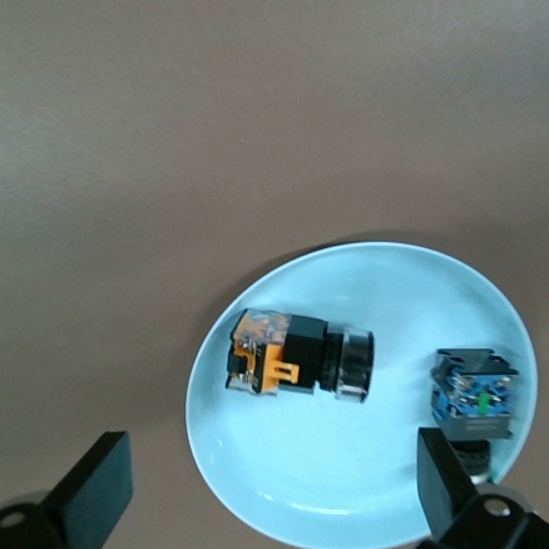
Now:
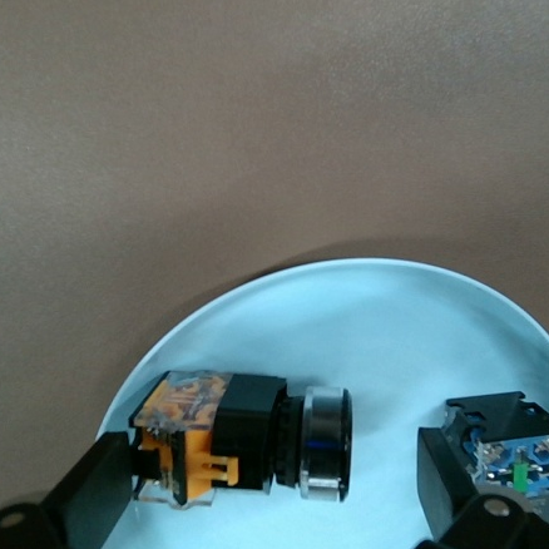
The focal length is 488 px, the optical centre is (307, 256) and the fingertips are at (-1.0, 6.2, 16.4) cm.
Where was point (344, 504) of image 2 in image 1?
[362, 406]
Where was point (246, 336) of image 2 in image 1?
[303, 289]
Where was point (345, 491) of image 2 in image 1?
[365, 397]
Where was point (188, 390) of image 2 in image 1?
[262, 321]
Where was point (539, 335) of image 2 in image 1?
[508, 309]
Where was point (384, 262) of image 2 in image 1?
[404, 246]
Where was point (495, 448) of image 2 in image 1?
[468, 380]
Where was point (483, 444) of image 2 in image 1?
[460, 376]
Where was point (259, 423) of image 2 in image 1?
[314, 346]
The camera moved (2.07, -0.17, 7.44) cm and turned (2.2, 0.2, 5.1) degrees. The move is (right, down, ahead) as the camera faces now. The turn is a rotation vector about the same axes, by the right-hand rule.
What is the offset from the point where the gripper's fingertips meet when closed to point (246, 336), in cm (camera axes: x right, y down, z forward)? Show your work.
Same point in image 1: (303, 289)
Lens distortion: small
With the camera's turn undone = (303, 289) rotated by (-2.2, -0.2, -5.1) degrees = (305, 308)
Shift in x = 305 - 246 = 59 px
Pixels from centre = 305 - 307 = -2 px
Depth = (focal length · move right - pixels from centre · move ahead) / shift = (488 · 2.07 - (-2) · 7.44) / 59 = (1010.16 - (-14.88)) / 59 = 1025.04 / 59 = 17.4 cm
Right of the camera = (x - centre x) · depth / focal length = (246 - 307) · 17.4 / 488 = -2.2 cm
Down from the camera = (y - centre y) · depth / focal length = (336 - 256) · 17.4 / 488 = 2.9 cm
Offset = (right, down, depth) - fingertips = (-2.2, 2.9, 17.4) - (-1.0, 6.2, 16.4) = (-1.2, -3.3, 1.0) cm
Would closing now pinch that exact spot? no
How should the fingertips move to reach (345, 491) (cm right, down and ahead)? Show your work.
Same point in image 1: (365, 397)
Lens distortion: small
With the camera's turn undone = (365, 397) rotated by (-2.2, -0.2, -5.1) degrees = (377, 412)
Shift in y = 412 - 491 = -79 px
Pixels from centre = 412 - 256 = 156 px
Depth = (focal length · move down - pixels from centre · move ahead) / shift = (488 · (-0.17) - 156 · 7.44) / (-79) = (-82.96 - 1160.64) / (-79) = -1243.6 / (-79) = 15.7 cm
Right of the camera = (x - centre x) · depth / focal length = (345 - 307) · 15.7 / 488 = 1.2 cm
Down from the camera = (y - centre y) · depth / focal length = (491 - 256) · 15.7 / 488 = 7.6 cm
Offset = (right, down, depth) - fingertips = (1.2, 7.6, 15.7) - (-1.0, 6.2, 16.4) = (2.2, 1.4, -0.7) cm
Would closing now pinch that exact spot? maybe
